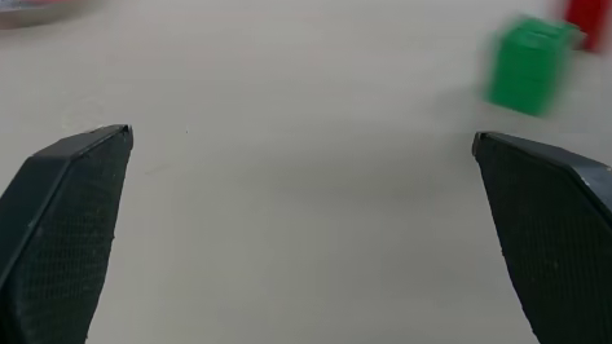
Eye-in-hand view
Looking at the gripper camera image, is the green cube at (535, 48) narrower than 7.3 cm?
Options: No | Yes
Yes
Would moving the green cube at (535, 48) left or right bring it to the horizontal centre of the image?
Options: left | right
left
